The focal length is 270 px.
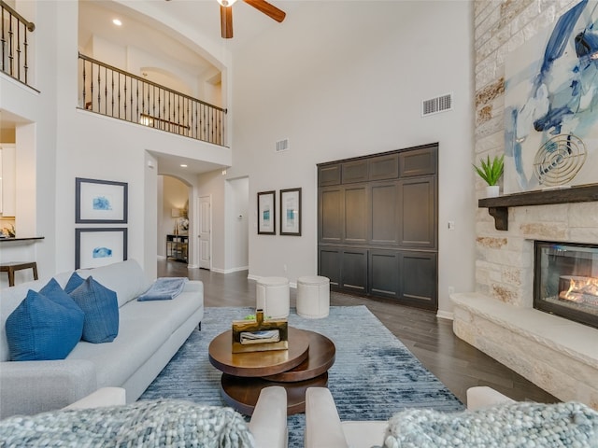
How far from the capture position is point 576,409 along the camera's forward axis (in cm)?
58

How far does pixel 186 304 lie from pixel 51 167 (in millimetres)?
3386

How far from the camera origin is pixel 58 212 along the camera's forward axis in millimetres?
4223

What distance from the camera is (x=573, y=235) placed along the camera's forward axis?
226cm

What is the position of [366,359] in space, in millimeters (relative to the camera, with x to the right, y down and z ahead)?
(619, 1242, 2498)

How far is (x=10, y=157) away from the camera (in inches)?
152

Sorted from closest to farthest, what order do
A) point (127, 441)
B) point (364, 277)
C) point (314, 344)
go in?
point (127, 441) < point (314, 344) < point (364, 277)

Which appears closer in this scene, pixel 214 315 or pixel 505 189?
pixel 505 189

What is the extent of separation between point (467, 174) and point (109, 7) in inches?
278

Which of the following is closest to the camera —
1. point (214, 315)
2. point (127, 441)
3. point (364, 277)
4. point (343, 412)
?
point (127, 441)

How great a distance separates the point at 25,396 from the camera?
1250 millimetres

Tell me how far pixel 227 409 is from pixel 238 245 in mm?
6985

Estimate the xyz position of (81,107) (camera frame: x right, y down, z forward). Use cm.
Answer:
(-369, -198, 464)

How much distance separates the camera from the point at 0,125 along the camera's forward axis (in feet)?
12.5

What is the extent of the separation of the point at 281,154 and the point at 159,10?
3.91m

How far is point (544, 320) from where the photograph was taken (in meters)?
2.38

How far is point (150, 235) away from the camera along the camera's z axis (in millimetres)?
5590

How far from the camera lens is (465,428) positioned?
583mm

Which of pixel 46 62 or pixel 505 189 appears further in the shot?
pixel 46 62

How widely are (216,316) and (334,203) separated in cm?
273

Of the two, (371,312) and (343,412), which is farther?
(371,312)

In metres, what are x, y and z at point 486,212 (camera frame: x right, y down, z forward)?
(2.20, -0.14, 3.21)

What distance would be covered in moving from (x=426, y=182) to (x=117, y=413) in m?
4.15
